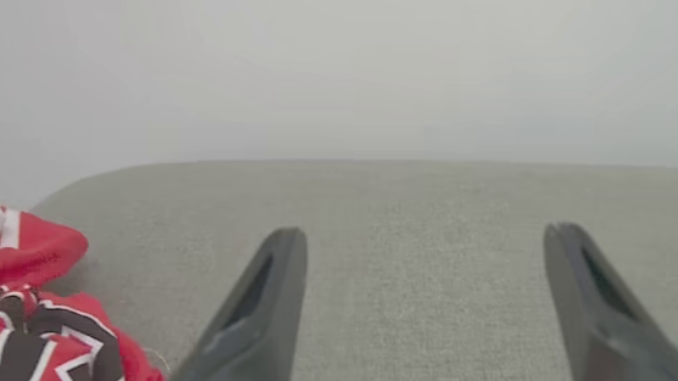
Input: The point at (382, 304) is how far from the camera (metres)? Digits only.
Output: 0.329
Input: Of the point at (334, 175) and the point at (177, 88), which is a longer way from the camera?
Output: point at (177, 88)
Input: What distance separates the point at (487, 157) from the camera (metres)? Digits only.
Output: 0.639
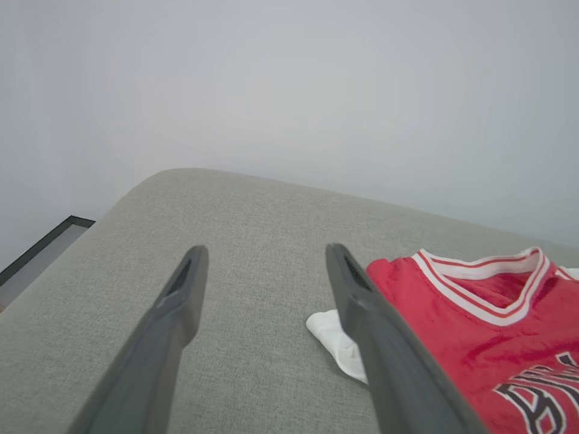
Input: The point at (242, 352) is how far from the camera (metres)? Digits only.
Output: 0.234
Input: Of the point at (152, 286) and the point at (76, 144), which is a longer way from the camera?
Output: point at (76, 144)
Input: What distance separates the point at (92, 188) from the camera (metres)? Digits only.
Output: 0.701
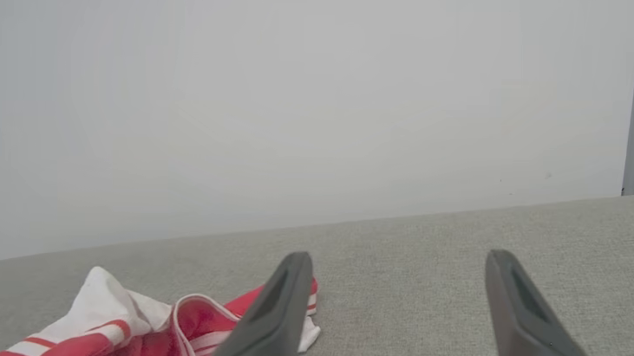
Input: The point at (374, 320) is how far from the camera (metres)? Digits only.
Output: 0.320
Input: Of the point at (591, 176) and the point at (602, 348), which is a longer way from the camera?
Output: point at (591, 176)
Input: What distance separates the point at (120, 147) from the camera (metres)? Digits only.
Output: 0.682
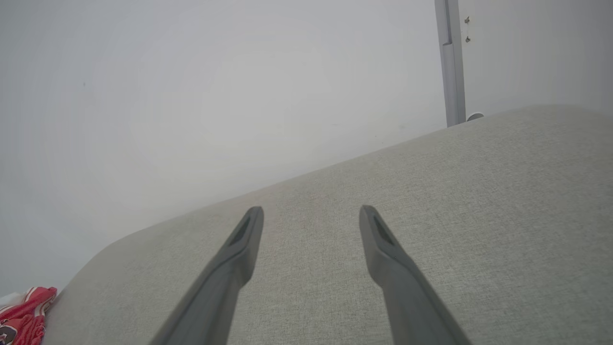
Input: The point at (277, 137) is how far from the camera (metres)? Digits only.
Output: 0.605
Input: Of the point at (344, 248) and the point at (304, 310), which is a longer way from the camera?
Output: point at (344, 248)
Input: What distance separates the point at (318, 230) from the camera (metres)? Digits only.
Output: 0.310
